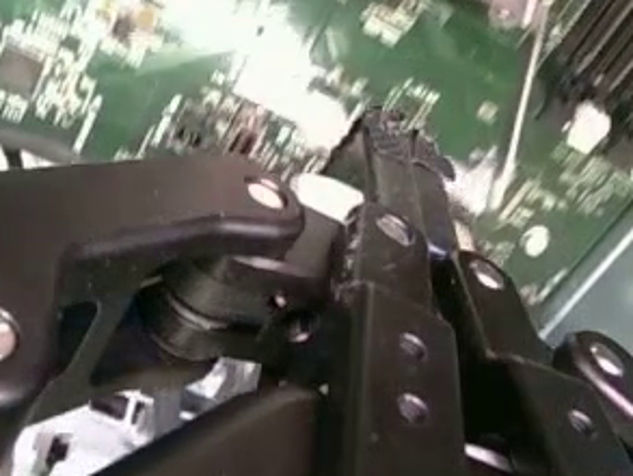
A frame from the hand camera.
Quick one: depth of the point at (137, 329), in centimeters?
10.8
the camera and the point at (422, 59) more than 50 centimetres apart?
No
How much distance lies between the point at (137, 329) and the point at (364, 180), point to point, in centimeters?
5.4
